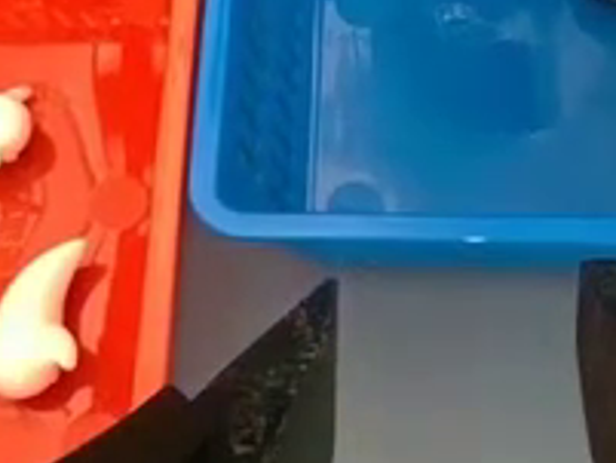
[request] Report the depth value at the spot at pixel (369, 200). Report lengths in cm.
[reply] It's 21.1cm away.
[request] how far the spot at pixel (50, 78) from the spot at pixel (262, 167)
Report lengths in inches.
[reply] Around 2.7in.
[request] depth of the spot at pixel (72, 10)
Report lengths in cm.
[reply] About 23.0cm from the camera.
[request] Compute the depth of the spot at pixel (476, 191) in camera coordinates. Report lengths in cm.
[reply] Depth: 21.0cm.
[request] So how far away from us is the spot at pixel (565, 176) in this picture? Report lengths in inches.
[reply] I'd say 8.3in.
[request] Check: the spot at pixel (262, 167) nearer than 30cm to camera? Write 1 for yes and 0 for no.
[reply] 1
